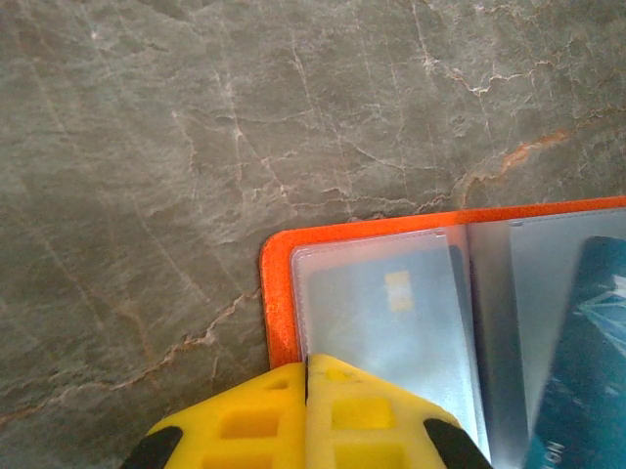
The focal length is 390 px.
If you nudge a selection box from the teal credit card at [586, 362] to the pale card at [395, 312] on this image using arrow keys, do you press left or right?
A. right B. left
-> B. left
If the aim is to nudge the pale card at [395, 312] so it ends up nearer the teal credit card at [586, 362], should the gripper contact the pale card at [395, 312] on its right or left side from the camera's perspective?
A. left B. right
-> A. left
